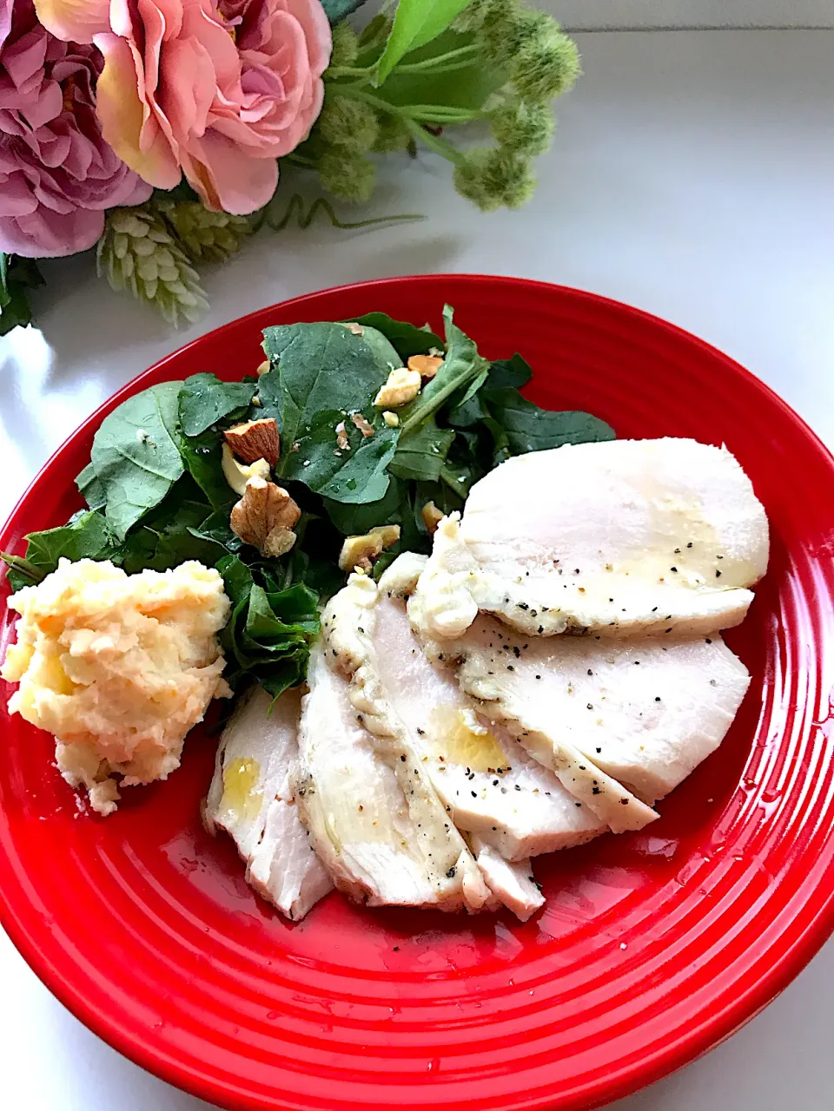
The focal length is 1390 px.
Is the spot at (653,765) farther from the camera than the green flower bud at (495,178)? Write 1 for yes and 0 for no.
0
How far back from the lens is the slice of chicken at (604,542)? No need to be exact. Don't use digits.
forty centimetres
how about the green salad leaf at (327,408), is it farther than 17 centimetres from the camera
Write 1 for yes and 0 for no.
1
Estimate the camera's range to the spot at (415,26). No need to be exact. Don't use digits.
forty-four centimetres
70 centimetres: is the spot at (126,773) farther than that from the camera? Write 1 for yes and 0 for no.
0
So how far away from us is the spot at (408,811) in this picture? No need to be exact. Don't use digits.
thirty-seven centimetres
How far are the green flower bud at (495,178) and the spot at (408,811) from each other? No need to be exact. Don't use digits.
twenty-two centimetres
